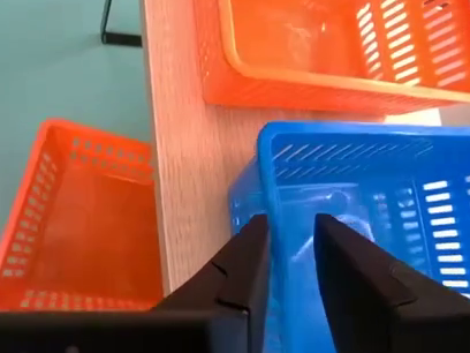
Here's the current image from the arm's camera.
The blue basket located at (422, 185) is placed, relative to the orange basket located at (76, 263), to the right in this shot.
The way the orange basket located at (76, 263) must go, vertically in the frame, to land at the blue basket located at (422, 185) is up.
